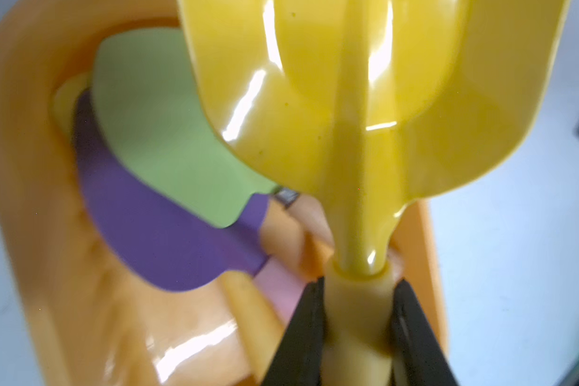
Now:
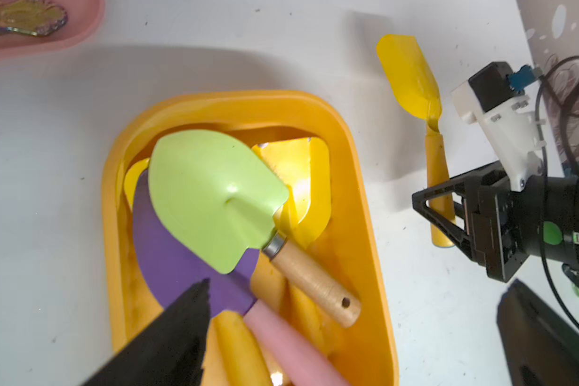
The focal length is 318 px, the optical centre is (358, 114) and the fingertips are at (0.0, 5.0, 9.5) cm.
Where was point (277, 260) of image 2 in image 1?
[293, 209]
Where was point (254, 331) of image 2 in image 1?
[268, 296]
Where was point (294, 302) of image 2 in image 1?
[317, 258]
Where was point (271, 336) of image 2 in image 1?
[287, 301]
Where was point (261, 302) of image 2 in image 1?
[275, 260]
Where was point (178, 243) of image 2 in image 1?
[159, 196]
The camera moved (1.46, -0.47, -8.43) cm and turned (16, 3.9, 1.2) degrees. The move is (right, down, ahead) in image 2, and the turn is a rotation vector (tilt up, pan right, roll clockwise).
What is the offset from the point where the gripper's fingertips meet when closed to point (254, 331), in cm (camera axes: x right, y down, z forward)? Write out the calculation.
Same point in image 1: (268, 296)
Lens distortion: small
Without the rotation = (268, 296) rotated by (-16, -3.9, -1.2) degrees = (224, 451)
Parallax in y = 451 - 331 = 120 px
Pixels from centre = 451 - 114 = 337 px
Depth = (focal length × move down - pixels from centre × move ahead) / parallax = (318 × (-0.47) - 337 × (-8.43)) / 120 = (-149.46 - (-2840.91)) / 120 = 2691.45 / 120 = 22.4 cm
Right of the camera ≈ -7.3 cm
Down from the camera ≈ 14.4 cm
From the fingertips = (right, down, depth) - fingertips = (-7.3, 14.4, 22.4) - (0.0, 5.0, 9.5) = (-7.3, 9.4, 12.9) cm
Between the fingers? no
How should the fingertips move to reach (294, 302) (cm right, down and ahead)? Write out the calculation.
Same point in image 1: (317, 258)
Lens distortion: small
Without the rotation = (317, 258) rotated by (-16, -3.9, -1.2) degrees = (289, 389)
Parallax in y = 389 - 302 = 87 px
Pixels from centre = 389 - 114 = 275 px
Depth = (focal length × move down - pixels from centre × move ahead) / parallax = (318 × (-0.47) - 275 × (-8.43)) / 87 = (-149.46 - (-2318.25)) / 87 = 2168.79 / 87 = 24.9 cm
Right of the camera ≈ -5.0 cm
Down from the camera ≈ 13.8 cm
From the fingertips = (right, down, depth) - fingertips = (-5.0, 13.8, 24.9) - (0.0, 5.0, 9.5) = (-5.0, 8.8, 15.4) cm
Between the fingers? no
